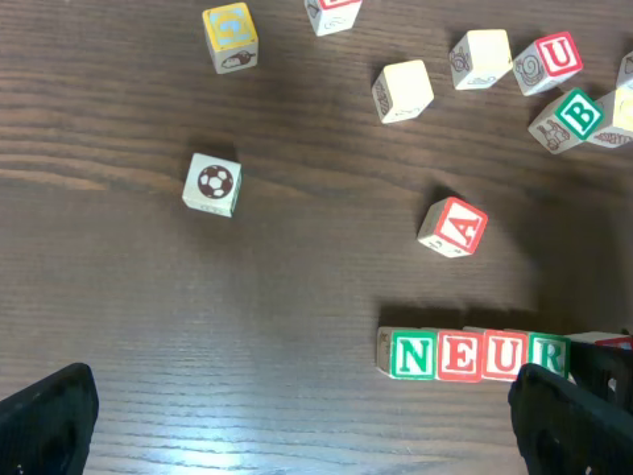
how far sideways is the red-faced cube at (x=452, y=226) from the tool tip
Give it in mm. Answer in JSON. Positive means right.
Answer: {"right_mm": 100}
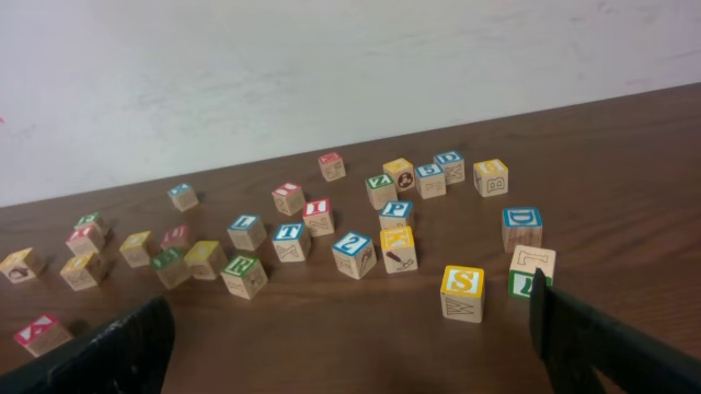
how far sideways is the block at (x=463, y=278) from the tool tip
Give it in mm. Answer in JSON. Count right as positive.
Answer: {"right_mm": 90}
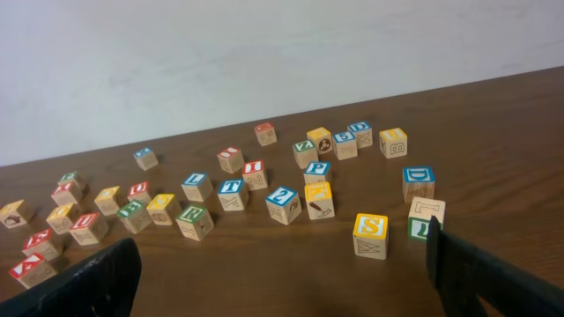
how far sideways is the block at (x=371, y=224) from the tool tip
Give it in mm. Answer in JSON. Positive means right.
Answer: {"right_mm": 88}
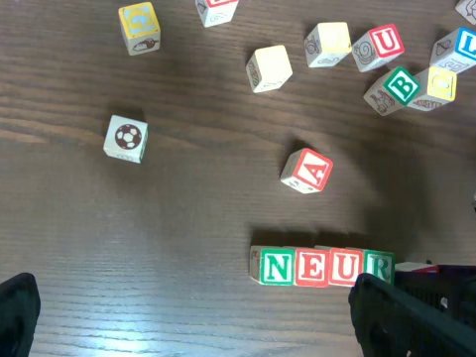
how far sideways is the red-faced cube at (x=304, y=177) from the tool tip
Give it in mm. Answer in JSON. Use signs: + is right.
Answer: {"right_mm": 98}
